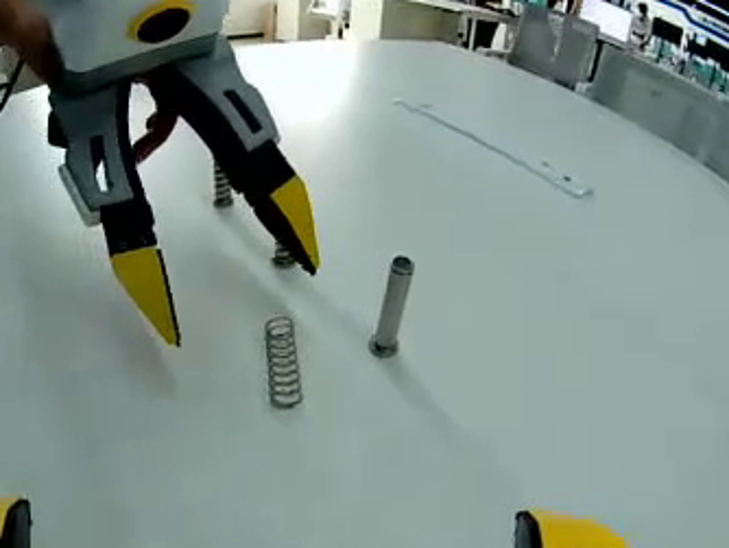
### What's the distance from my viewpoint to the spot at (439, 271) (cm)?
32.0 cm

### In this picture, how far from the camera is the spot at (625, 352) (cm)?
28.5 cm

### The spot at (441, 529) closer than 10 cm to the lens? True or false?
false

### Looking at this photo, what's the depth of the spot at (348, 92) (cm)?
62.2 cm

### Which is the more distant of the spot at (389, 97) and the spot at (511, 208)?
the spot at (389, 97)

